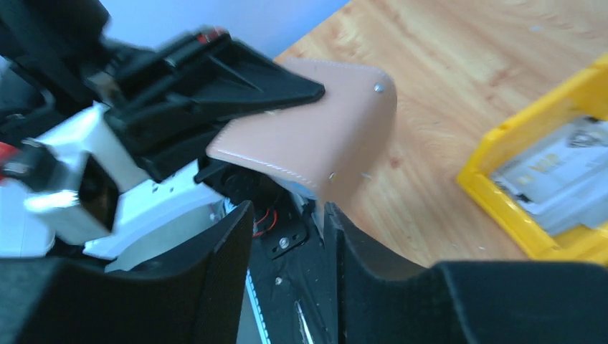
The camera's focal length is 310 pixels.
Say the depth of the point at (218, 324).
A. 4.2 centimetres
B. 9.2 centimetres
B.
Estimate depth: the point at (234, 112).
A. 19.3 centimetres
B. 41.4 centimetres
A.
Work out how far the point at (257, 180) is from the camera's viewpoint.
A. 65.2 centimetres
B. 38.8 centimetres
B.
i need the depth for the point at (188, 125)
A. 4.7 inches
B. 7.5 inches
B.
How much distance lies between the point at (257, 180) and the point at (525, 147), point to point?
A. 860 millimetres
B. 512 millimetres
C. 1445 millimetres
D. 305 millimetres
D.
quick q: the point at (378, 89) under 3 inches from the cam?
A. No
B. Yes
A.
